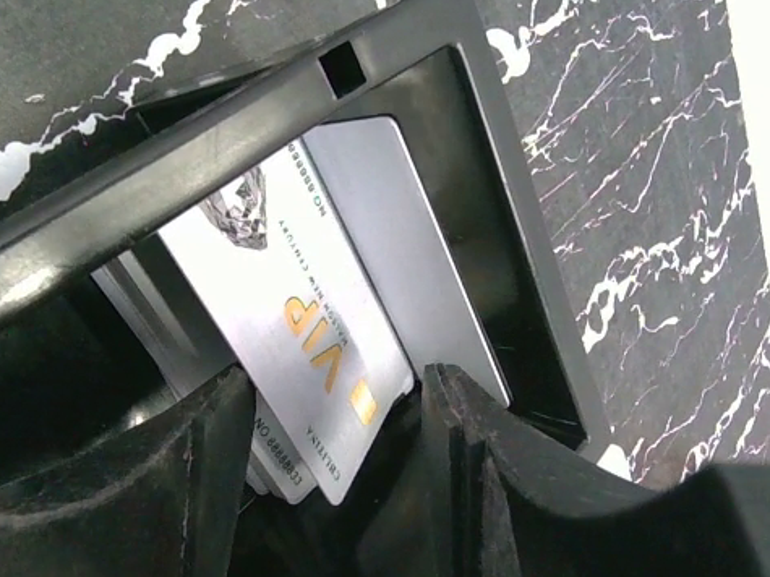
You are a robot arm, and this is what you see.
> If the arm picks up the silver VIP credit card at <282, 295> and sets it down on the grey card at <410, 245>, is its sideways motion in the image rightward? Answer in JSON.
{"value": "yes"}
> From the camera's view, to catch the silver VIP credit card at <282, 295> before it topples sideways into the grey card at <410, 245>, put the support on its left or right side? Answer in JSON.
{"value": "right"}
